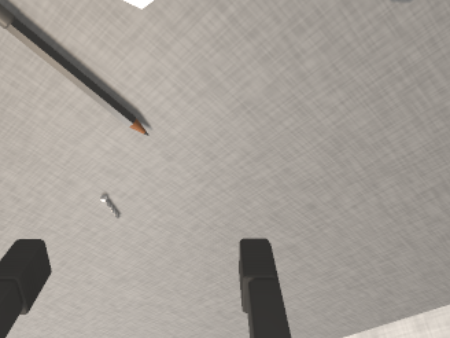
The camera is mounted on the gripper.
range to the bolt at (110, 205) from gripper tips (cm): 18.4
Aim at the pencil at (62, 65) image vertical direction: up
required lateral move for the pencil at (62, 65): left
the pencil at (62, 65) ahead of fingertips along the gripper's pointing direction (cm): 11.3
